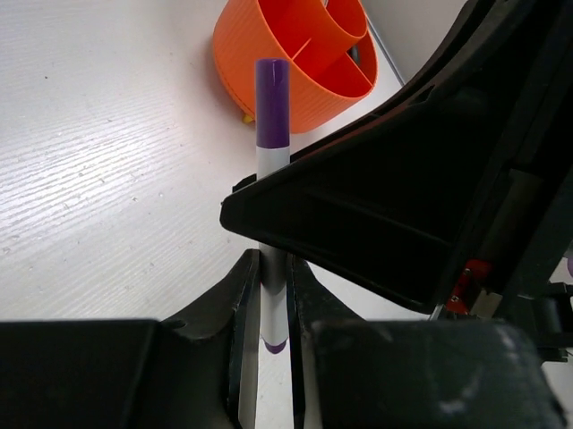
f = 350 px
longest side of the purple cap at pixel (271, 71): 3.0 cm
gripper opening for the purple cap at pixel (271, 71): 1.1 cm
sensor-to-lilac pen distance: 12.2 cm
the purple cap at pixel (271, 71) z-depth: 11.8 cm
